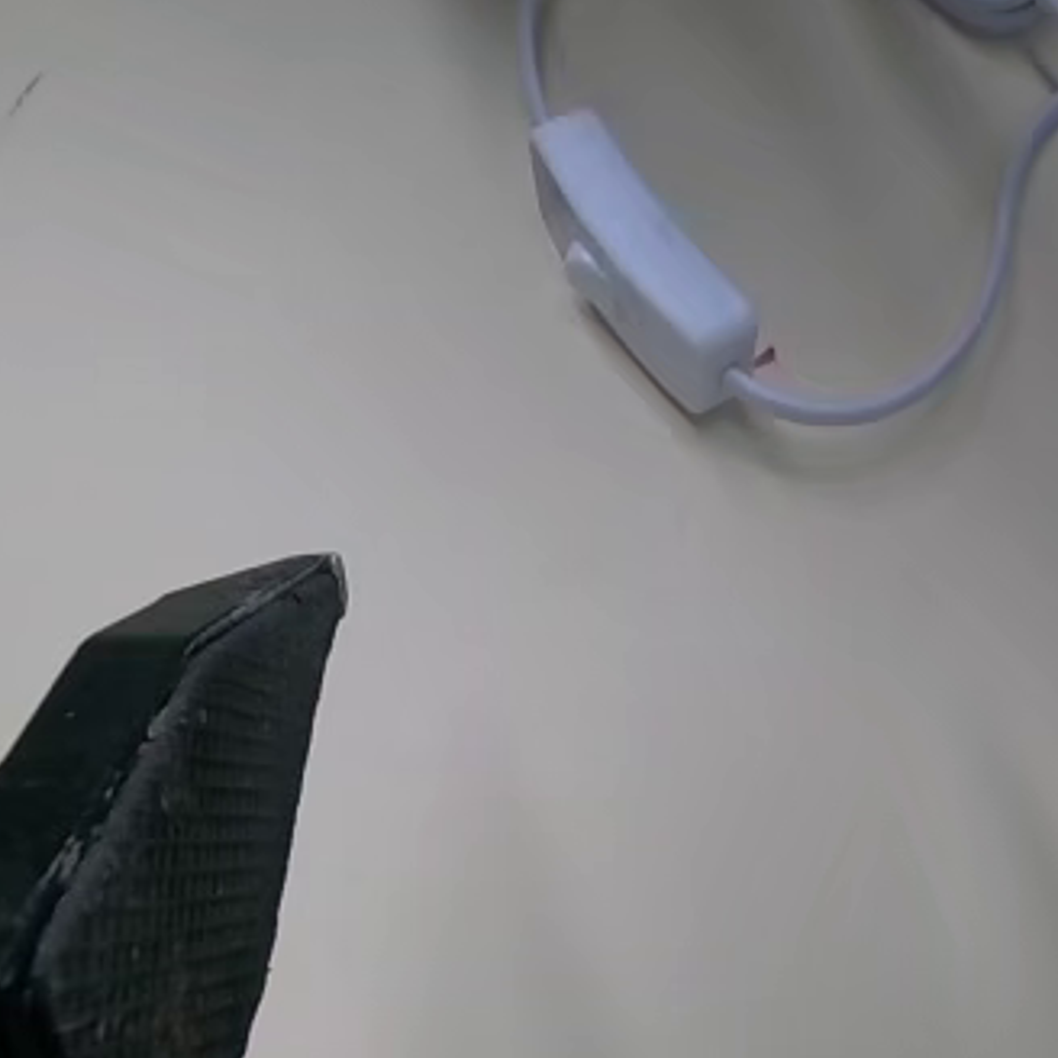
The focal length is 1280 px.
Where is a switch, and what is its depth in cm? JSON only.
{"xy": [640, 269], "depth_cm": 21.6}
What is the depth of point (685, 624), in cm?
22.0
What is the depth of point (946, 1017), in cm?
19.7
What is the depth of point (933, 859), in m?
0.21
